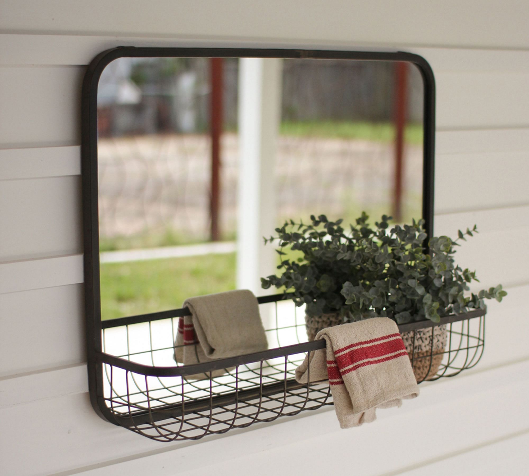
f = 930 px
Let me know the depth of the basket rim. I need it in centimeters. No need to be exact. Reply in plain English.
The estimated depth of the basket rim from the camera is 130 centimetres.
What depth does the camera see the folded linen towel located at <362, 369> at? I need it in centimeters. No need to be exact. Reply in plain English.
The folded linen towel located at <362, 369> appears at a camera distance of 133 centimetres.
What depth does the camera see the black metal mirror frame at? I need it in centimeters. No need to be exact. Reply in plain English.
The black metal mirror frame lies at roughly 129 centimetres from the camera.
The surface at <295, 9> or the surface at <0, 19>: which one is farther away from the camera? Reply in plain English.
Of the two, the surface at <295, 9> and the surface at <0, 19>, the farther is the surface at <295, 9>.
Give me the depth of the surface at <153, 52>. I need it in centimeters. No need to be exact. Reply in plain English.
The distance between the lens and the surface at <153, 52> is 133 centimetres.
